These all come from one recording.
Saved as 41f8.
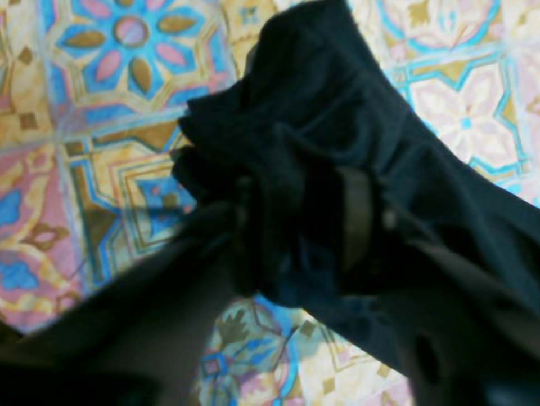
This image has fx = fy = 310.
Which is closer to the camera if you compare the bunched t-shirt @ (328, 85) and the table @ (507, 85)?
bunched t-shirt
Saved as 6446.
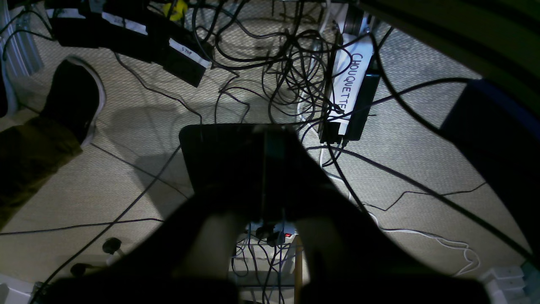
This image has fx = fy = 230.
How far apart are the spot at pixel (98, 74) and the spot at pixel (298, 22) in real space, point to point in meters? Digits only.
0.533
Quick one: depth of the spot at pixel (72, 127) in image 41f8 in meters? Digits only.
0.164
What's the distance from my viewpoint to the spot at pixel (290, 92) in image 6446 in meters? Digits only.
0.593
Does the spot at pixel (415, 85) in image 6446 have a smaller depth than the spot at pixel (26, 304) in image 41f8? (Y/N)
N.
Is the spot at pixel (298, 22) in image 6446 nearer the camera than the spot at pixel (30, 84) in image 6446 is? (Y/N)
Y.
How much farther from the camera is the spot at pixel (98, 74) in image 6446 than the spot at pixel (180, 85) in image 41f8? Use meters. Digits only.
0.434
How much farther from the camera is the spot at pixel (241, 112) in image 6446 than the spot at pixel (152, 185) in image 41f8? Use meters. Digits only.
0.477
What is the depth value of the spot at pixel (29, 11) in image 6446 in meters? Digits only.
0.509
